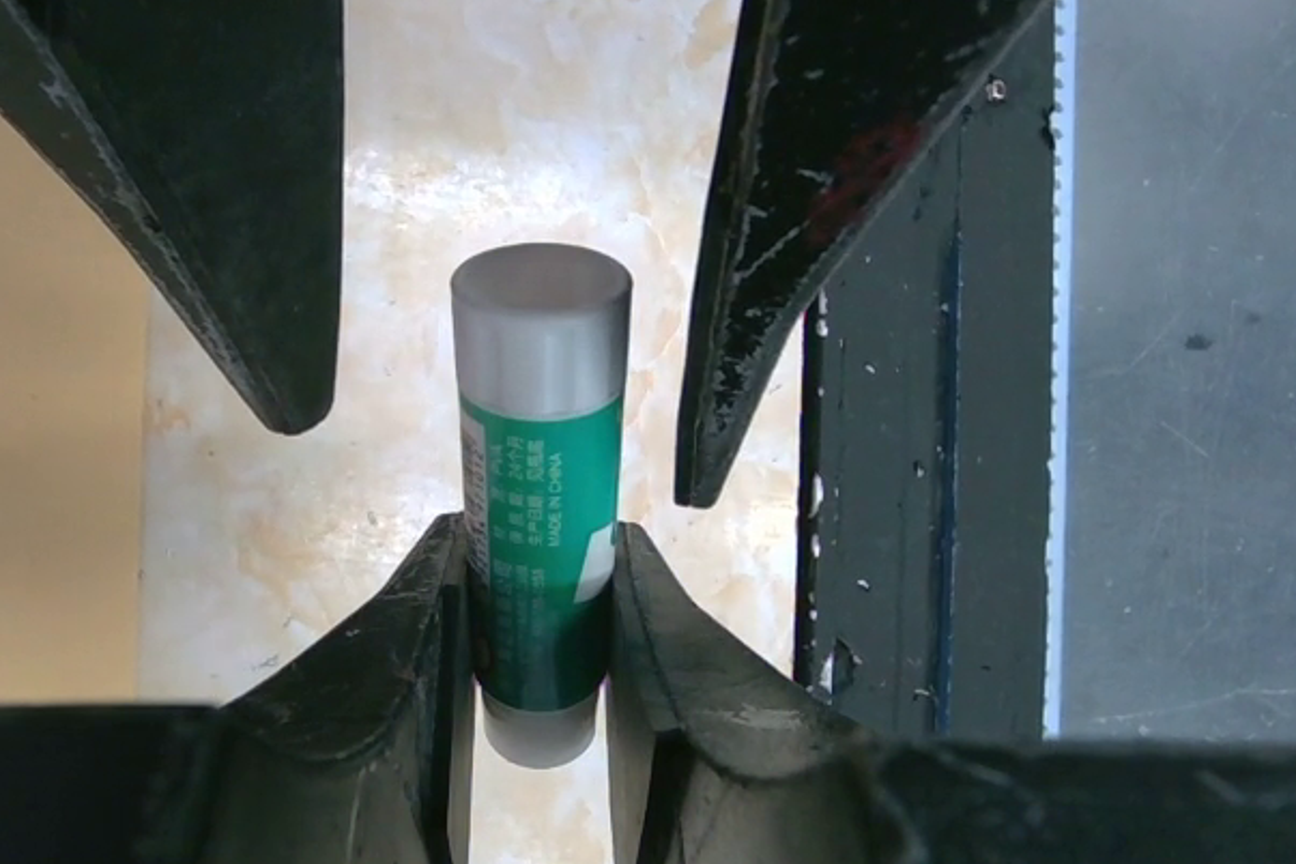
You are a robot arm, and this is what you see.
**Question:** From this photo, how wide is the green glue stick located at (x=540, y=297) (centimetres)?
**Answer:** roughly 1.8 cm

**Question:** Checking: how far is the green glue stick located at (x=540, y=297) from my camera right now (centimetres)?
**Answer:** roughly 9.7 cm

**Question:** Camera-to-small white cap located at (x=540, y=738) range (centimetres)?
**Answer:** roughly 12.7 cm

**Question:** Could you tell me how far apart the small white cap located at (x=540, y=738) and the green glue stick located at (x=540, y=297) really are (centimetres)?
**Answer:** roughly 6.4 cm

